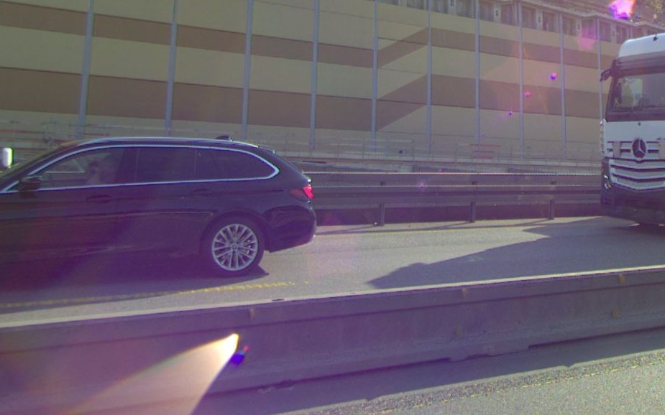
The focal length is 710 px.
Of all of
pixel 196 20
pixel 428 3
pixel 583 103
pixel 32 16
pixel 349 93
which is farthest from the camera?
pixel 583 103

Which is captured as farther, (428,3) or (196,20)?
(428,3)

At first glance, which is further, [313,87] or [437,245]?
[313,87]

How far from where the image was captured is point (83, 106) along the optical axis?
1828 inches

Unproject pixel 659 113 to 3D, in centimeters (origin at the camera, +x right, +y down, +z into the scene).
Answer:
(561, -154, 1140)

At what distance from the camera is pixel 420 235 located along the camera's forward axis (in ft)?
36.8

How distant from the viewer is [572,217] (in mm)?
13880

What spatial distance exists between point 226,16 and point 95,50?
8.75m

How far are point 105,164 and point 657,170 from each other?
28.7ft

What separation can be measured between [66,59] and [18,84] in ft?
9.90

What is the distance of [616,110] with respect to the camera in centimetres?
1243

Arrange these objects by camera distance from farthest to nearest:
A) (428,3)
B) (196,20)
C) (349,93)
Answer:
(428,3)
(349,93)
(196,20)

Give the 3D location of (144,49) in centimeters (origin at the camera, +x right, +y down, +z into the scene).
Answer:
(-1188, -988, 4805)

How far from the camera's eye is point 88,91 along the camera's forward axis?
46598 millimetres

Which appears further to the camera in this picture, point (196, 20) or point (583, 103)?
point (583, 103)

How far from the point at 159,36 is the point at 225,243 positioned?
43002 mm

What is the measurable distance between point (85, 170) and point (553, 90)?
195 ft

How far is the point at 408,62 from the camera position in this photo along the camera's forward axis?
2205 inches

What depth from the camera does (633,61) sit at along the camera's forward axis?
1236 centimetres

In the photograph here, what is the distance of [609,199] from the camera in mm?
12723

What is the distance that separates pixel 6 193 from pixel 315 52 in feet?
153

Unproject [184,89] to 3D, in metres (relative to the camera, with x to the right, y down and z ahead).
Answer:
(-9.57, -7.58, 48.94)

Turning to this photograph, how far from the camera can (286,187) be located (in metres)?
8.43
